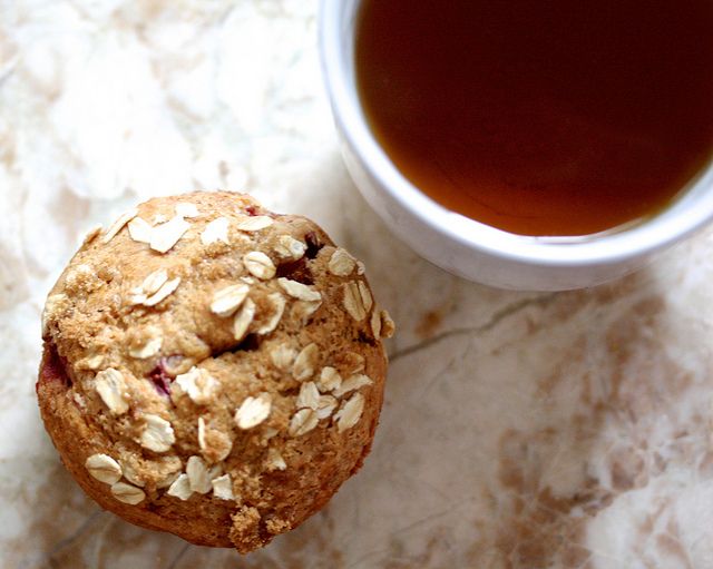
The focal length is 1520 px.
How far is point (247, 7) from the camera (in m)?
0.363
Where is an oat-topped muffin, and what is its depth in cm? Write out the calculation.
Pixel: (211, 366)
Endpoints: (124, 216), (301, 520)
Span in pixels = √((301 - 124)² + (520 - 216)²) = 352 px
Real span ≈ 7.2 cm
Depth = focal length × real span / span in pixels = 1520 × 7.2 / 352 = 31.1 cm
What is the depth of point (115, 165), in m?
0.357
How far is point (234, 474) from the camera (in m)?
0.307
